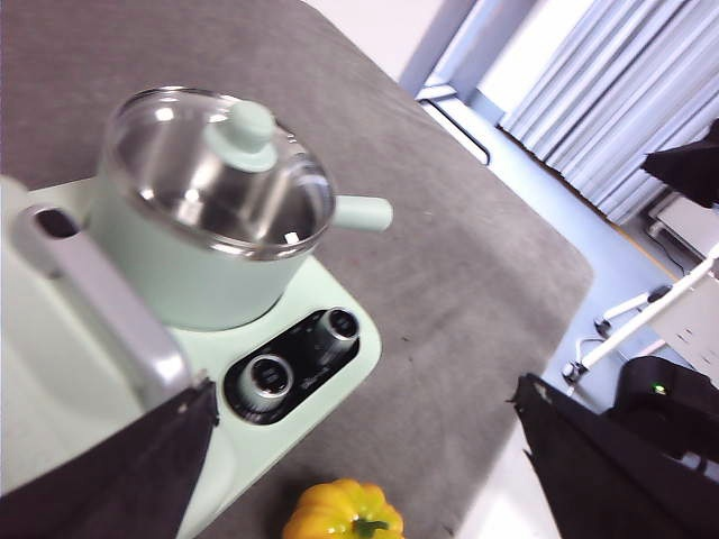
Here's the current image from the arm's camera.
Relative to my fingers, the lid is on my left.
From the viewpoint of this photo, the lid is 34.0 cm away.
